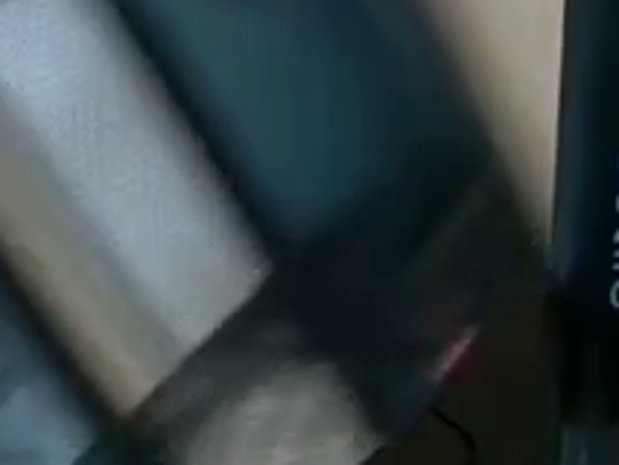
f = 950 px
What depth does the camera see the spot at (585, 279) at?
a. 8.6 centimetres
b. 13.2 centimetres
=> a
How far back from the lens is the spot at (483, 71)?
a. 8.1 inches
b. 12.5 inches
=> a
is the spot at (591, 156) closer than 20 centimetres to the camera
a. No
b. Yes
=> b
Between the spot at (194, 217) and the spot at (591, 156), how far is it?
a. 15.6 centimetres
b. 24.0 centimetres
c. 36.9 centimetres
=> b
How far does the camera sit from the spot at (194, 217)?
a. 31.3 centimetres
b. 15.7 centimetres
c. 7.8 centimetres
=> a
